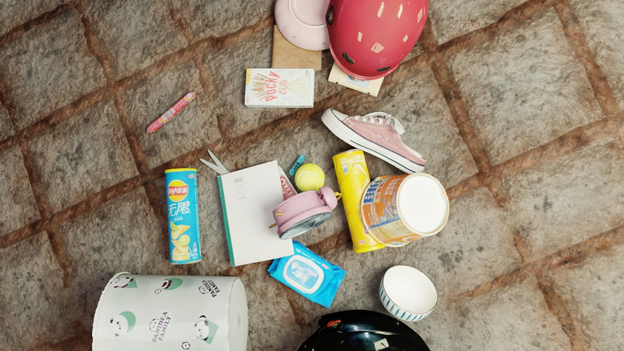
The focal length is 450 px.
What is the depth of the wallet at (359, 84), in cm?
99.1
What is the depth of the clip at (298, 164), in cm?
99.9
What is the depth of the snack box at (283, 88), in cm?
101.4
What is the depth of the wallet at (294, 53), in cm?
101.8
